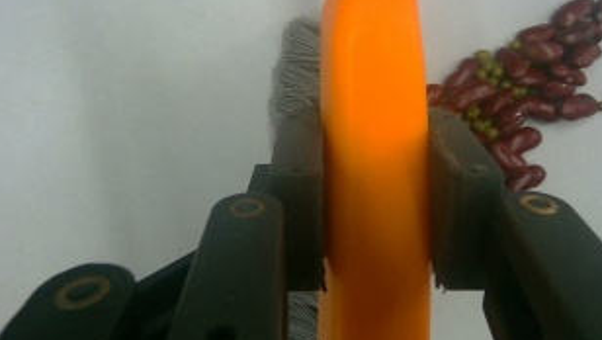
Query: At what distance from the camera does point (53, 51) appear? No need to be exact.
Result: I'd say 16 cm.
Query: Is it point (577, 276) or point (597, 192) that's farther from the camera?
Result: Point (597, 192) is deeper.
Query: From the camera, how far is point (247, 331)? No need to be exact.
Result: Approximately 5 cm.
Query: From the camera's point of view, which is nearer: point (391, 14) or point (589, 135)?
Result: Point (391, 14) sits closer.
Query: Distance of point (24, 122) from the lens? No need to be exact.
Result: I'd estimate 16 cm.
